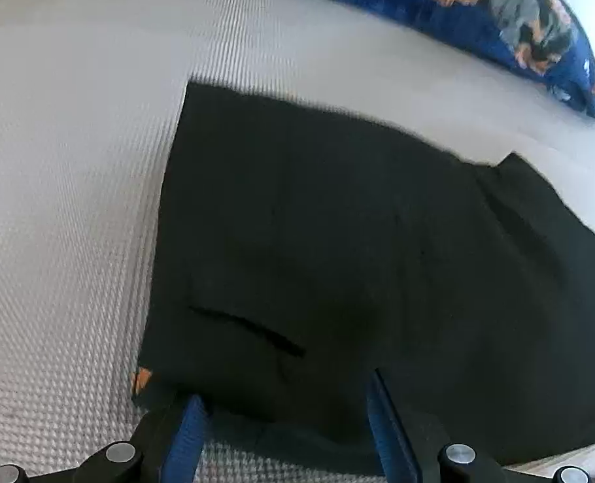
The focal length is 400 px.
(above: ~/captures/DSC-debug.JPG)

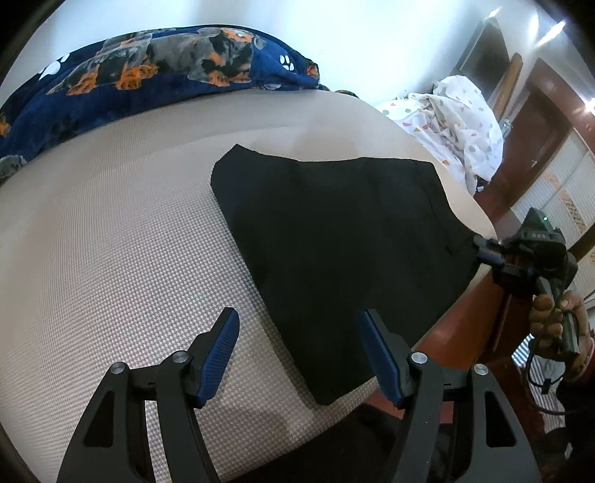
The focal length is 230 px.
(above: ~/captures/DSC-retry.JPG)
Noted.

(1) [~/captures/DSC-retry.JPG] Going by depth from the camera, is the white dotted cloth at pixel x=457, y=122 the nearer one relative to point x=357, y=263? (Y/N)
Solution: N
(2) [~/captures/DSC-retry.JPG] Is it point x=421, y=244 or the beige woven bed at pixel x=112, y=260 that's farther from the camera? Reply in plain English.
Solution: Farther: point x=421, y=244
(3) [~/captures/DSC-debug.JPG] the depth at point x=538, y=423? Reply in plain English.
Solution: About 17.7cm.
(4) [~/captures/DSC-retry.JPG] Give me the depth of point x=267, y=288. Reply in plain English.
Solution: Maybe 17.5cm.
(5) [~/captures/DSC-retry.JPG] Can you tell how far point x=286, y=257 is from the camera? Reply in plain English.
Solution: I'd estimate 18.6cm.
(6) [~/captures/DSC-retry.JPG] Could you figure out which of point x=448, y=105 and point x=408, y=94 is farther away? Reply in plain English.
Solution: Point x=408, y=94, by depth.
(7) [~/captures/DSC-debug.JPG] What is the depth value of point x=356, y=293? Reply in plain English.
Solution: 16.5cm or so.
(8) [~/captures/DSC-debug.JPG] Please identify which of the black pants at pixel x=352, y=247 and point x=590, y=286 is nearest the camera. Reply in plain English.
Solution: The nearer one is the black pants at pixel x=352, y=247.
